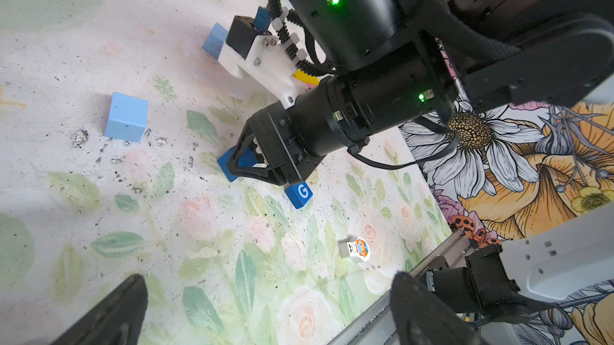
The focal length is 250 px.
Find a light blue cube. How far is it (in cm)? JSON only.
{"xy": [126, 122], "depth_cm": 22.6}
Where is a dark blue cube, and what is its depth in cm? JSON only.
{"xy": [244, 158], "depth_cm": 29.3}
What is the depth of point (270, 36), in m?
0.23
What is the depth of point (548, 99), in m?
0.14
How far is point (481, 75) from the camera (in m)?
0.14
